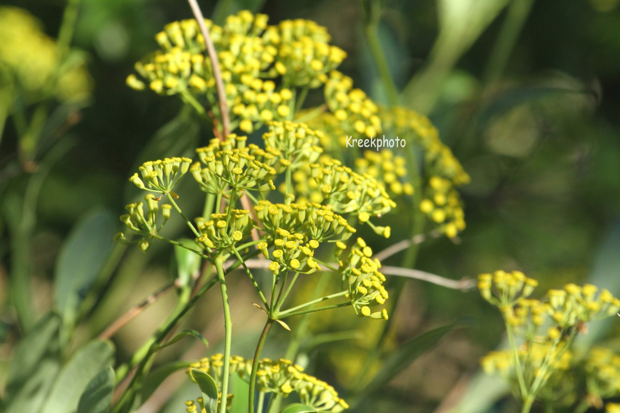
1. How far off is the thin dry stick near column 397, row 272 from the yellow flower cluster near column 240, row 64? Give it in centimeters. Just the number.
10.8
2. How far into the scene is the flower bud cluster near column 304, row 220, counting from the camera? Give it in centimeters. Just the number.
28.5
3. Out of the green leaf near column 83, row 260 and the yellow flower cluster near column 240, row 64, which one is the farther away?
green leaf
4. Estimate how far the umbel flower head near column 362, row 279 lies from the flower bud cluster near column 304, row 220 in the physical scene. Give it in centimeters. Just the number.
2.6
